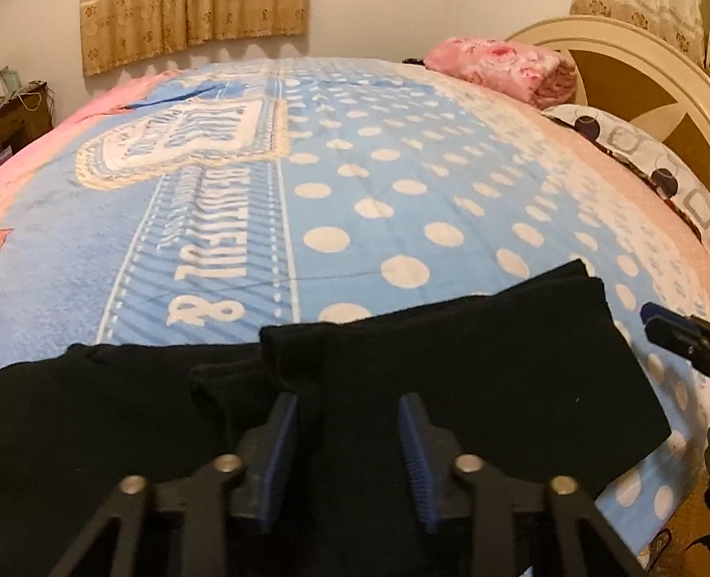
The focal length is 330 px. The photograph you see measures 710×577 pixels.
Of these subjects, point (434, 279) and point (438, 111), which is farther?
point (438, 111)

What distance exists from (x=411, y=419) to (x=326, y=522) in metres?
0.055

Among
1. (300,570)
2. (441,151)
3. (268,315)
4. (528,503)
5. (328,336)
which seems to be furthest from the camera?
(441,151)

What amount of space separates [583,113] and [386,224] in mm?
942

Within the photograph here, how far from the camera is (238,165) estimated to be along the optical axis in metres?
0.319

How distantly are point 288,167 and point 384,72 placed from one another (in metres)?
0.867

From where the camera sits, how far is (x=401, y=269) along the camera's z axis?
221 millimetres

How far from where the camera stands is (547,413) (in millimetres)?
137

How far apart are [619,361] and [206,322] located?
0.874ft

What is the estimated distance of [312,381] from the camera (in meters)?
0.134

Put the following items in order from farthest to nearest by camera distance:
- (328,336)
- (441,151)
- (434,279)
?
(441,151)
(434,279)
(328,336)

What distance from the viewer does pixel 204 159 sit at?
33.0 cm

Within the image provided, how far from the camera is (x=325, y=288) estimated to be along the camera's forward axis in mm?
203

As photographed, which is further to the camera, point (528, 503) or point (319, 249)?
point (319, 249)

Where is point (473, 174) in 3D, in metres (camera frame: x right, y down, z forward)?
(0.140, -0.137, 0.351)

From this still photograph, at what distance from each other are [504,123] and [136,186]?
0.692 meters

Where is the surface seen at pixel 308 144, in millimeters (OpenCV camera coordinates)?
(-55, -175, 366)

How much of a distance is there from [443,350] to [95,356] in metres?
0.178

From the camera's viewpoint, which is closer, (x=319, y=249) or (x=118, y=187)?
(x=319, y=249)

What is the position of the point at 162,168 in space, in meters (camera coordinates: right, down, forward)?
(-0.224, -0.147, 0.316)

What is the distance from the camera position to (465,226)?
269 millimetres

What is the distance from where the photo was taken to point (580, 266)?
0.688 feet

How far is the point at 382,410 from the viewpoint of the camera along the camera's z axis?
13.1cm
